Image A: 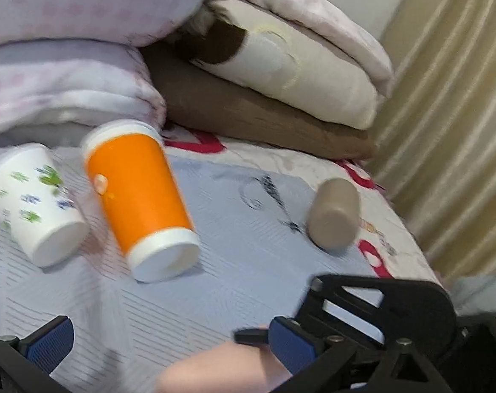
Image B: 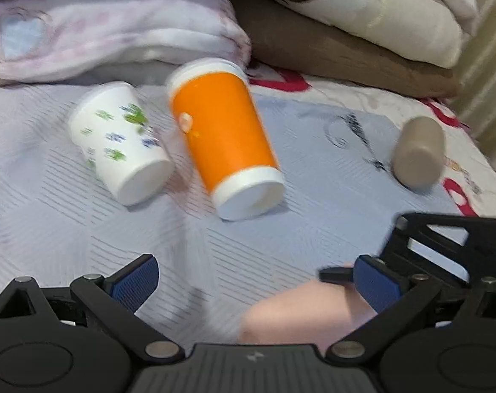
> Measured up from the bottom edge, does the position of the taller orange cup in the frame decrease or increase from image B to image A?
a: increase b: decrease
b
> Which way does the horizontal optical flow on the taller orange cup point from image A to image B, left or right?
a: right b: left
a
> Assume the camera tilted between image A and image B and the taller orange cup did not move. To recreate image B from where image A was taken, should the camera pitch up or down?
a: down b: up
a
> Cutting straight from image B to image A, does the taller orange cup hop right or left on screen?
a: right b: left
b
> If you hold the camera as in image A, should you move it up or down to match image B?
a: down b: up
a
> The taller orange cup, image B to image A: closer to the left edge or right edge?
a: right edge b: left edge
b
